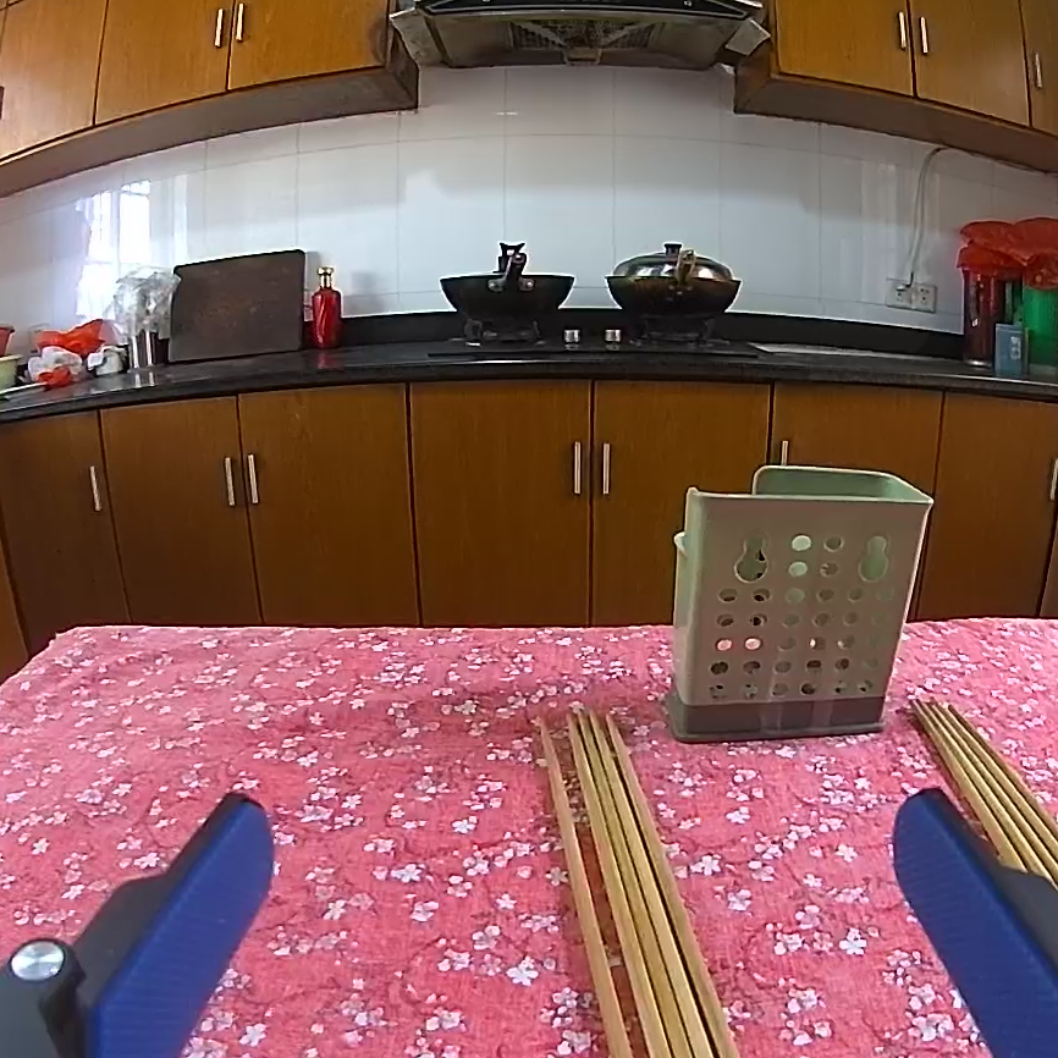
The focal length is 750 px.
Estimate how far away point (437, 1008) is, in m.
0.237
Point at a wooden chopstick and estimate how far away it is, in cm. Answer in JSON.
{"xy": [561, 797], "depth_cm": 35.5}
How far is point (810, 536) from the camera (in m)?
0.370
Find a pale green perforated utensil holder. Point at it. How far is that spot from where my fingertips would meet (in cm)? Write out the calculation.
Where the fingertips would meet: pixel (586, 789), depth ≈ 13.1 cm
Pale green perforated utensil holder: pixel (798, 576), depth ≈ 38.0 cm
Forward = object depth - fingertip depth = 38.0 - 13.1 = 24.9 cm
Right of the fingertips ≈ 11.0 cm
Down from the fingertips ≈ -4.4 cm
Total distance = sqrt(forward^2 + right^2 + down^2) = sqrt(24.9^2 + 11.0^2 + (-4.4)^2) = 27.6 cm
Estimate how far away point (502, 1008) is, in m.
0.239
